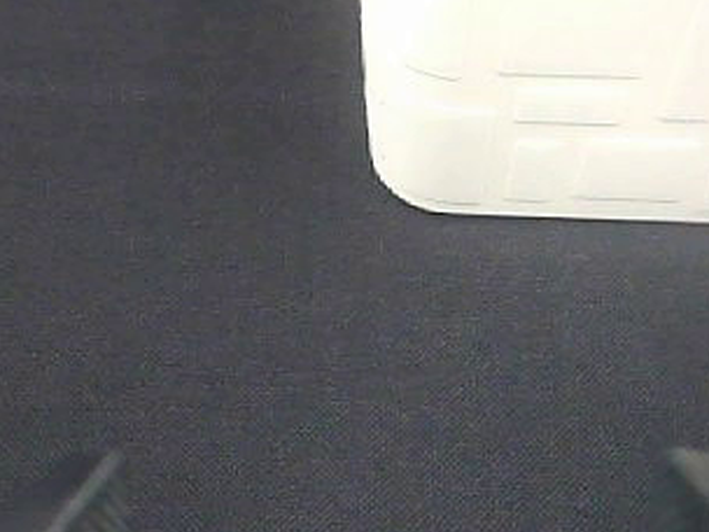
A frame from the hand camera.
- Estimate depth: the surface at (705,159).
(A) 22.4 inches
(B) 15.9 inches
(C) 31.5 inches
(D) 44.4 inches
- (B) 15.9 inches
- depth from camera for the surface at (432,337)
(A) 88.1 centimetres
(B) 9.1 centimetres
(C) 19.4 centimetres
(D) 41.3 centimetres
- (D) 41.3 centimetres
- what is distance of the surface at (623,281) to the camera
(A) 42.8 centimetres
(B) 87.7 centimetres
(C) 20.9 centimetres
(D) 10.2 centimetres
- (A) 42.8 centimetres
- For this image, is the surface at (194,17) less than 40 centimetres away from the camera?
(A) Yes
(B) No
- (B) No
